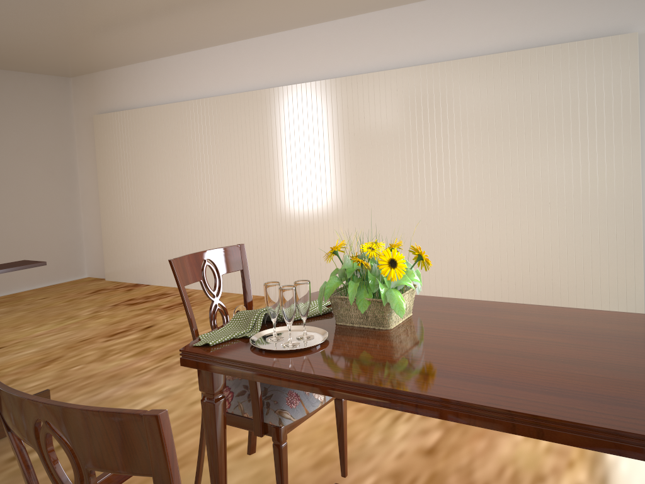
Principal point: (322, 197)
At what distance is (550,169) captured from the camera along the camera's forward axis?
3.87 meters

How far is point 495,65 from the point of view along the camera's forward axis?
4.02 meters

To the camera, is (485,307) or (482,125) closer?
(485,307)

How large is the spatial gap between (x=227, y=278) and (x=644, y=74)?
12.9ft

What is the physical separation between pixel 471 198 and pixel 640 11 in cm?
164

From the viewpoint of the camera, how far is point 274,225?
5197mm

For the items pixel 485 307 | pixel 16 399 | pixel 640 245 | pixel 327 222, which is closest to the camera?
pixel 16 399

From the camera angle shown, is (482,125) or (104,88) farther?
(104,88)

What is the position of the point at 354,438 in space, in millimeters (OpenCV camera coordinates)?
(140, 1064, 2454)

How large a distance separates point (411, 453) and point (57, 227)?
5.59 meters

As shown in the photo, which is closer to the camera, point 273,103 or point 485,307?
point 485,307

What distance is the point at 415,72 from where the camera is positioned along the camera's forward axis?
435 centimetres

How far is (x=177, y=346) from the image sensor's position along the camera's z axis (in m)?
3.92

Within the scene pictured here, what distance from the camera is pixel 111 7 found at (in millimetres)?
4093

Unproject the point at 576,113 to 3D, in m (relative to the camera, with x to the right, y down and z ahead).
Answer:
(1.71, -0.57, 3.76)

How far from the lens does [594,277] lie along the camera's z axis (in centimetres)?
377

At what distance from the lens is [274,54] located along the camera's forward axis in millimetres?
5139

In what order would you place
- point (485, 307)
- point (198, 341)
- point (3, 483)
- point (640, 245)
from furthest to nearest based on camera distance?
point (640, 245) > point (3, 483) > point (485, 307) > point (198, 341)

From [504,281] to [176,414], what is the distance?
8.17 ft

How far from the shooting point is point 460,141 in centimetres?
420

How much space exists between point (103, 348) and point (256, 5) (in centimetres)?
276

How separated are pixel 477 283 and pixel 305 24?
2.61 metres

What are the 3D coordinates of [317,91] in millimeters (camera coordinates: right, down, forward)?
(-41, -923, 4834)
